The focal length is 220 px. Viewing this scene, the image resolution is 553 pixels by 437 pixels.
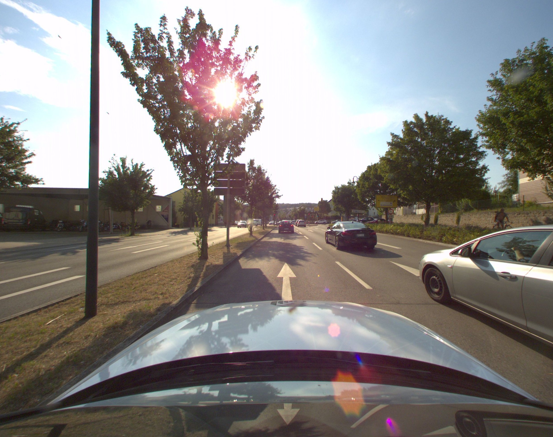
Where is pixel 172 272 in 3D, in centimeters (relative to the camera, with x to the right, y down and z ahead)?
(-281, 143, 601)

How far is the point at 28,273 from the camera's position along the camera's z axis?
22.5 ft

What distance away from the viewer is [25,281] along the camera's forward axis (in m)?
5.96

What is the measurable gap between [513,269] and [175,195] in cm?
5692

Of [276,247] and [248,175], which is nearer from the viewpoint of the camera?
[276,247]

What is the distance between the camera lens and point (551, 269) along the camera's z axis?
2.08 m

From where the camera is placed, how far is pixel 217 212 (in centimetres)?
6597

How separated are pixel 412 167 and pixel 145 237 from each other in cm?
2437

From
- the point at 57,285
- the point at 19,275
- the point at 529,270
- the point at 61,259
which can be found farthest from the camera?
the point at 61,259

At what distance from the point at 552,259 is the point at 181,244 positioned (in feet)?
48.6

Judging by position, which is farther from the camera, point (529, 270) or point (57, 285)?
point (57, 285)

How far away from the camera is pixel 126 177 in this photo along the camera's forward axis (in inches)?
791

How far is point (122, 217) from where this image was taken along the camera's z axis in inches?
1505

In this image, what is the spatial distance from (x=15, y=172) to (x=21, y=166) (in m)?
1.12

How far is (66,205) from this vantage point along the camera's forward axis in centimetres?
3938

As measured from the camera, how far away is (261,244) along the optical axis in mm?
13452

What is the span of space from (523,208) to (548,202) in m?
1.56

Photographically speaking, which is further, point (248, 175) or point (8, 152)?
point (248, 175)

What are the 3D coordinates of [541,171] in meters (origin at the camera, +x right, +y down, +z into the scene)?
(9.26, -1.63, 7.21)

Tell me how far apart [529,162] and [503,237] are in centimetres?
765

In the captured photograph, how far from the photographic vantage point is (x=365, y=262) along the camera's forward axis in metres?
7.29

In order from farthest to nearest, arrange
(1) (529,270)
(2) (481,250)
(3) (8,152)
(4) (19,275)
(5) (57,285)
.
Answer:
(3) (8,152)
(4) (19,275)
(5) (57,285)
(2) (481,250)
(1) (529,270)

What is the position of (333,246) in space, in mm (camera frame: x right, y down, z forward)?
(3116, 1517, 11684)
